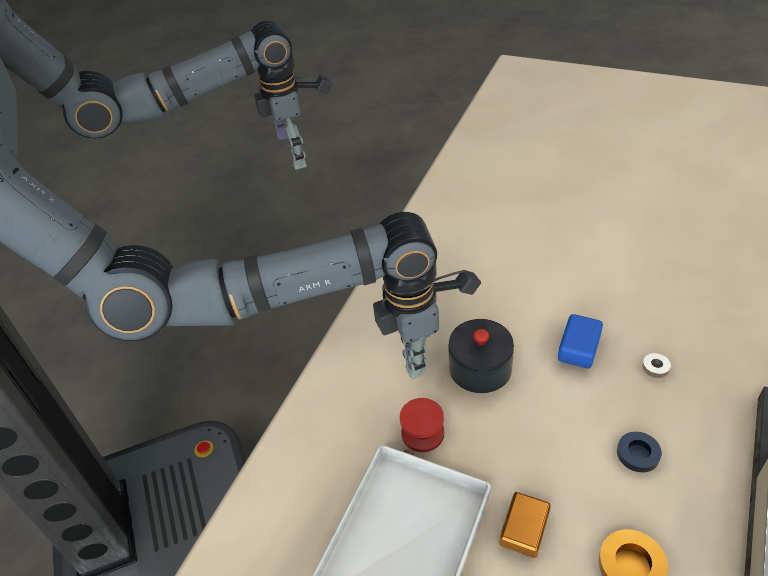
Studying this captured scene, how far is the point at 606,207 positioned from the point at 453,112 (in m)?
1.83

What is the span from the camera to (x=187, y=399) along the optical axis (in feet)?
7.12

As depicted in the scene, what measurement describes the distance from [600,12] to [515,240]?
9.492 ft

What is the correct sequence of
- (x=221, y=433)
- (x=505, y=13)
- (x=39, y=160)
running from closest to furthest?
(x=221, y=433) → (x=39, y=160) → (x=505, y=13)

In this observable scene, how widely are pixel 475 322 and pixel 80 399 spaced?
4.995 feet

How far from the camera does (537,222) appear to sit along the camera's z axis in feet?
4.88

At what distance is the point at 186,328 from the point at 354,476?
1444 mm

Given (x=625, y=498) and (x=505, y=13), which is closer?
(x=625, y=498)

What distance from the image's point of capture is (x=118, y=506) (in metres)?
1.59

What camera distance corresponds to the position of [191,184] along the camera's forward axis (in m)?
2.98

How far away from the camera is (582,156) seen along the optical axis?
1.64 meters

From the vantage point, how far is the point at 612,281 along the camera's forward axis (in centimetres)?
134.8

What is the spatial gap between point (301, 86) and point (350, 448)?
0.67 meters

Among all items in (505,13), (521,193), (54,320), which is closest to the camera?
(521,193)

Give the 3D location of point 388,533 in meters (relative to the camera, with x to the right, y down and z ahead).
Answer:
(0.006, 0.348, 0.992)

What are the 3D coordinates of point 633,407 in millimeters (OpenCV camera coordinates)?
(408, 195, 1144)

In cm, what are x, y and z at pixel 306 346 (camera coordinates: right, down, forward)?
(-25.3, 19.1, 228.6)

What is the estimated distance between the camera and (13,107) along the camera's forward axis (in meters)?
0.95

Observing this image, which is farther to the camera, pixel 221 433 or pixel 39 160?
pixel 39 160

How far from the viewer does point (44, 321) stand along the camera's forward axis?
2.46 metres

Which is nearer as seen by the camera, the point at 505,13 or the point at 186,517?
the point at 186,517

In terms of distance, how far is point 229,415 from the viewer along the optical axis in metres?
2.12

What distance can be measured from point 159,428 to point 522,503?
4.604 feet
